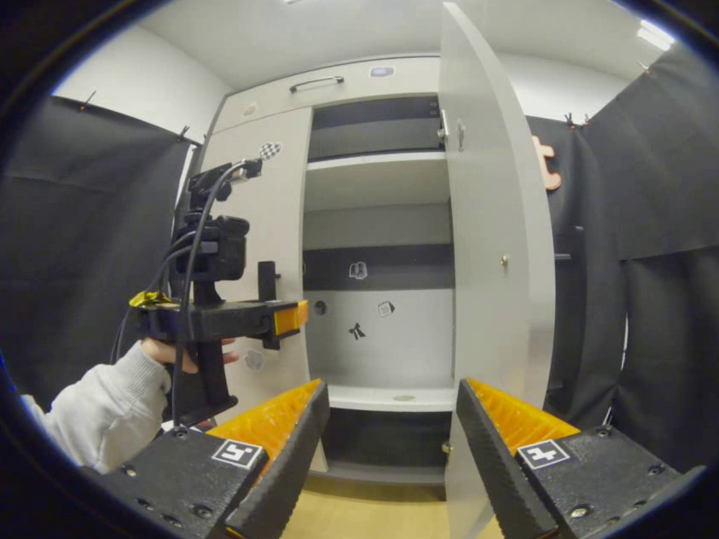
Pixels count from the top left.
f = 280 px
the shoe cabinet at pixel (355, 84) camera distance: 41cm
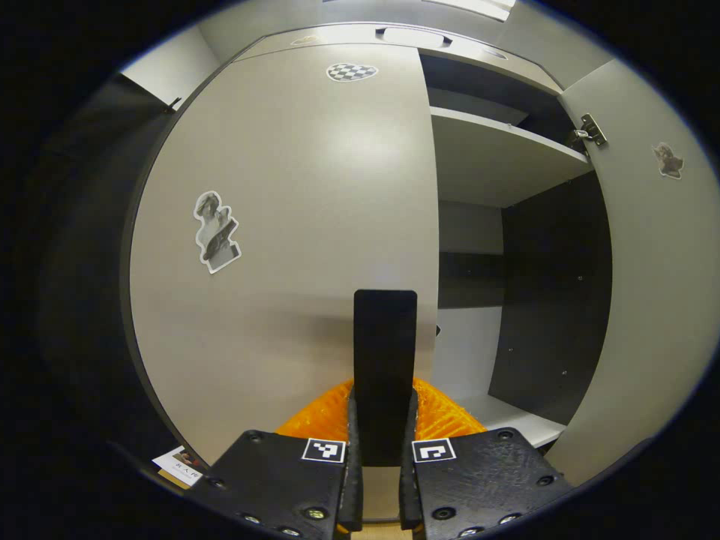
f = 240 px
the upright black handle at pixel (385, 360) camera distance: 10cm
